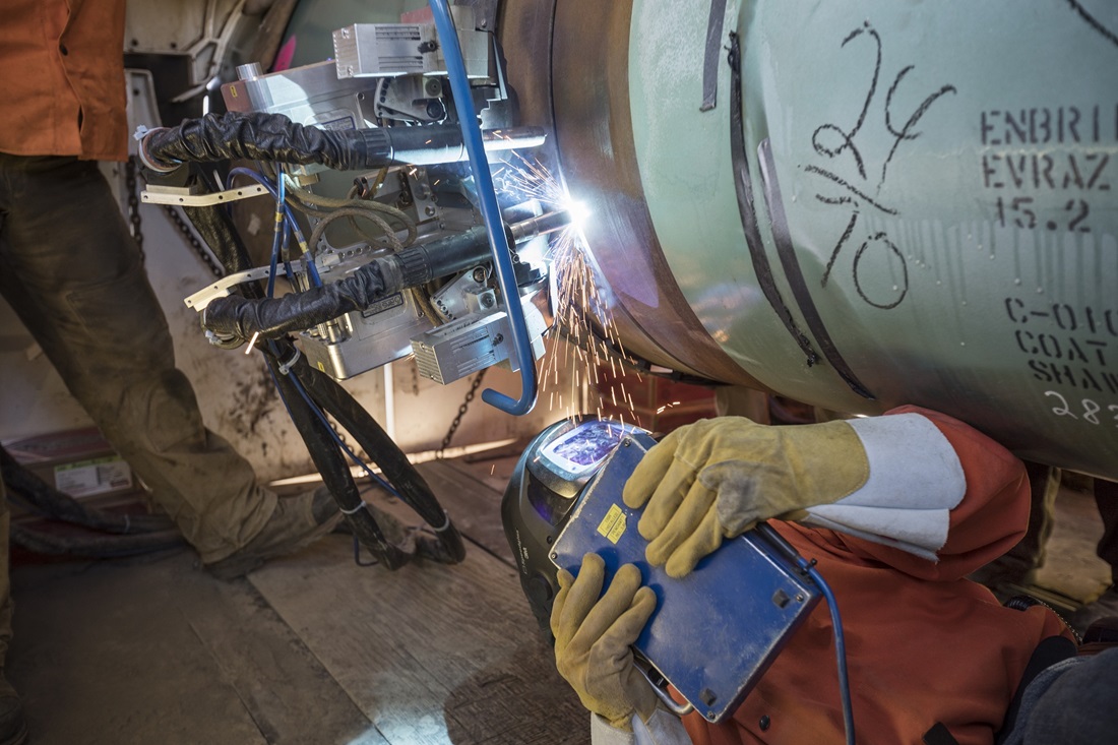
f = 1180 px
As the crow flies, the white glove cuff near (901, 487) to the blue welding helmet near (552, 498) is 51 centimetres.
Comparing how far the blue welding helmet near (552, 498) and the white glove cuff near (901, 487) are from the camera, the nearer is the white glove cuff.
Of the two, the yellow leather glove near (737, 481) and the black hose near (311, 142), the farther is the black hose.
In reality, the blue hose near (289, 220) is 1 centimetre wide.
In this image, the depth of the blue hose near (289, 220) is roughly 141 centimetres.
